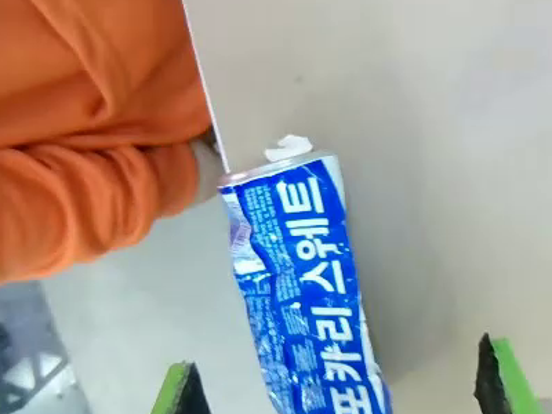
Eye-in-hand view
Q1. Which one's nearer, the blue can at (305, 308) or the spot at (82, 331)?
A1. The blue can at (305, 308).

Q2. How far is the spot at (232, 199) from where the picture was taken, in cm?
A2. Approximately 19.9 cm.

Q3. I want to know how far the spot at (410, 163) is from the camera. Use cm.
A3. Approximately 21.8 cm.

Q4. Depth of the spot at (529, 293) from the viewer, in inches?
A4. Approximately 8.2 in.

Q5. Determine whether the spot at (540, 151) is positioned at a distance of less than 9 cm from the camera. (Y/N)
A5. N.

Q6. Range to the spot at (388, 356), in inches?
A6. Approximately 9.2 in.

